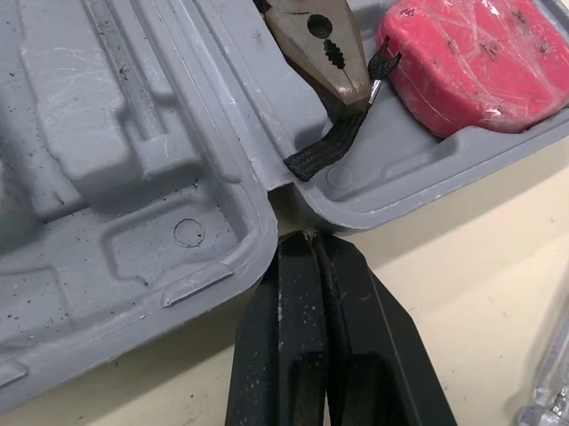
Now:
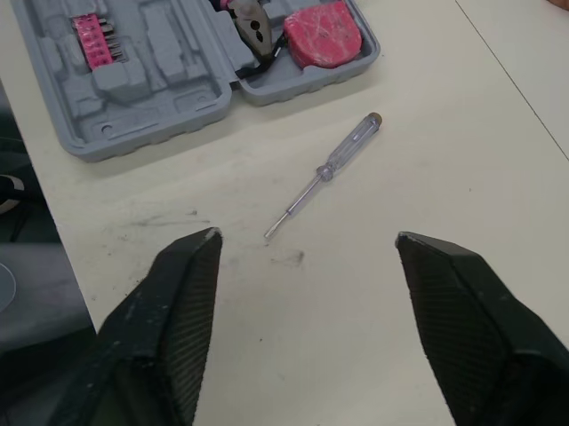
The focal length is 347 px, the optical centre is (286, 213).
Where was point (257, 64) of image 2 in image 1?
[327, 126]
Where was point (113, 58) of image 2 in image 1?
out of view
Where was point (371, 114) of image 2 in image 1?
out of view
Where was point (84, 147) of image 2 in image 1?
out of view
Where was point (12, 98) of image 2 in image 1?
out of view
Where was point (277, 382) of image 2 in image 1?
out of view
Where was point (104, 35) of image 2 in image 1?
out of view
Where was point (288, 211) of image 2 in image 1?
out of view
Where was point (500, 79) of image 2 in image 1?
out of view
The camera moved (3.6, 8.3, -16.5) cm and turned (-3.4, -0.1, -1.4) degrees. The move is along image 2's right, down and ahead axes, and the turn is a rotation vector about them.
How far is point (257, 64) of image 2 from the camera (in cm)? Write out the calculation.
In image 1: (327, 126)
Lens distortion: small
Without the rotation = (327, 126) rotated by (3.4, 0.1, 1.4) degrees = (331, 105)
Shift in x = 331 - 257 = 74 px
Pixels from centre = 331 - 286 = 45 px
Depth = (focal length * move right - pixels from centre * move ahead) / shift = (347 * 3.6 - 45 * (-16.5)) / 74 = (1249.2 - (-742.5)) / 74 = 1991.7 / 74 = 26.9 cm
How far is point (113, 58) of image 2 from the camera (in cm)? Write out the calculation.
In image 1: out of view, so can't triangulate
Depth by eye ~ 24.0 cm
